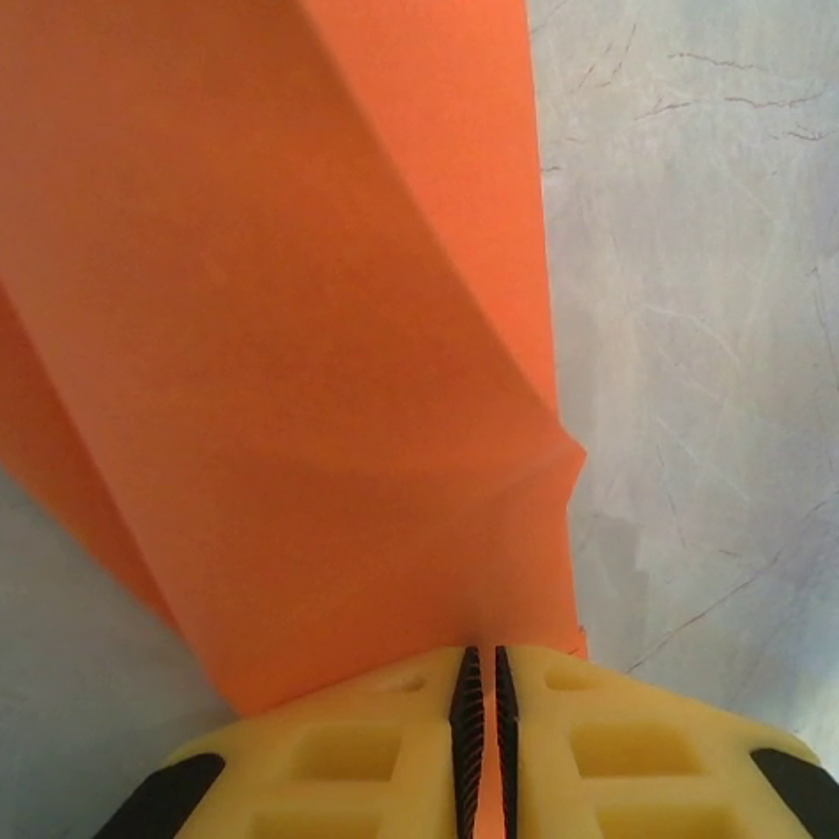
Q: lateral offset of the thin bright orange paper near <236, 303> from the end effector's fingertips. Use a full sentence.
The lateral move that lines the hand up with the thin bright orange paper near <236, 303> is 0.023 m to the left.

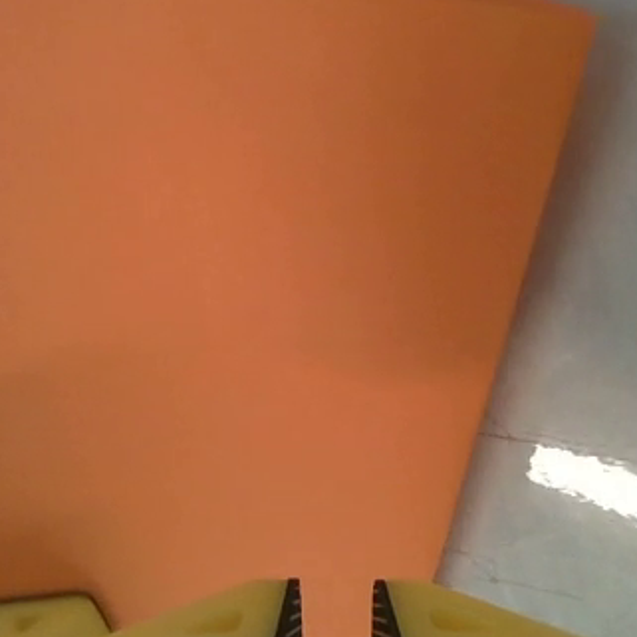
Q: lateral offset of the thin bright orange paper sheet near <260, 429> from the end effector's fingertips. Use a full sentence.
The lateral move that lines the hand up with the thin bright orange paper sheet near <260, 429> is 0.013 m to the left.

